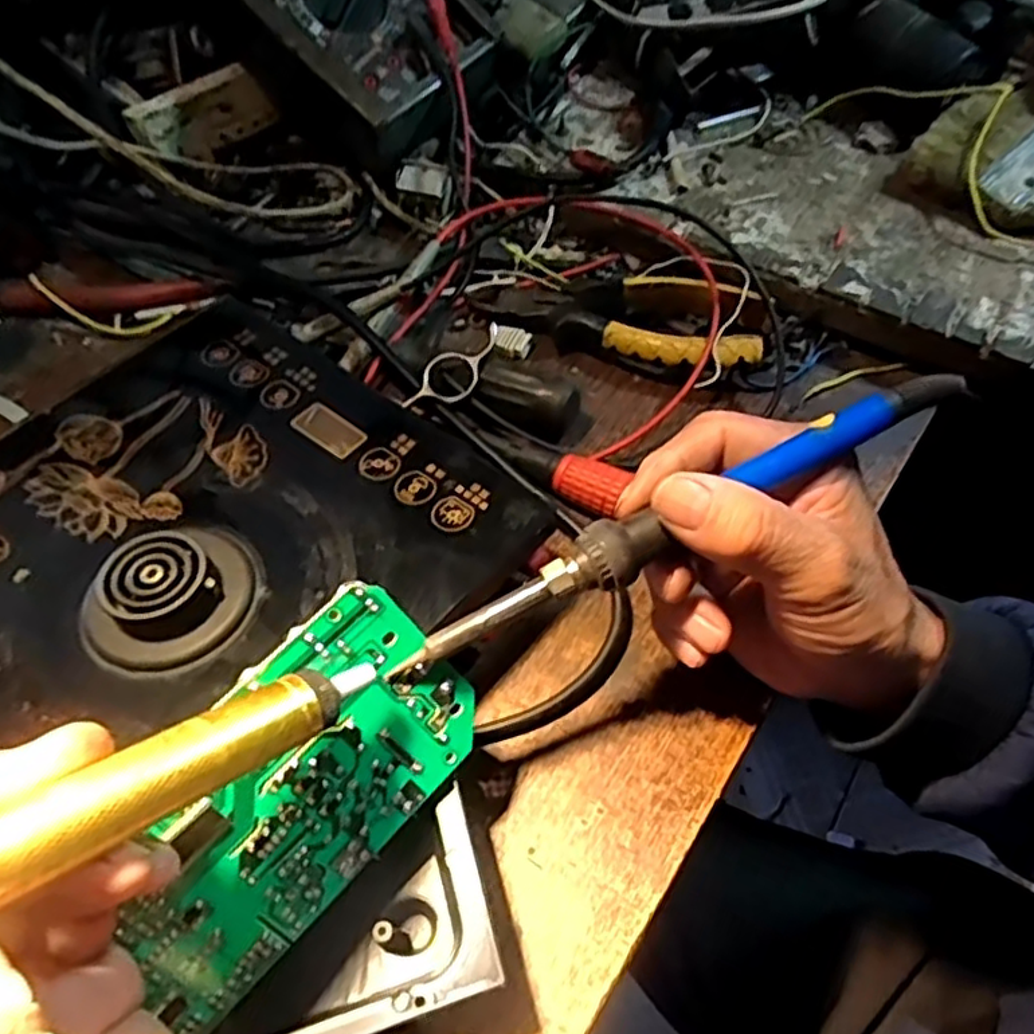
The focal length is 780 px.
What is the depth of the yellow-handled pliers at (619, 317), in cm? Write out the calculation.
Opposite edges: (480, 311), (737, 313)
Real span across the view ≈ 13.3 cm
Span in the image = √((737 − 480)² + (313 − 311)²) = 257 px
Distance from the camera = focal length × real span / span in the image = 780 × 13.3 / 257 = 40.4 cm
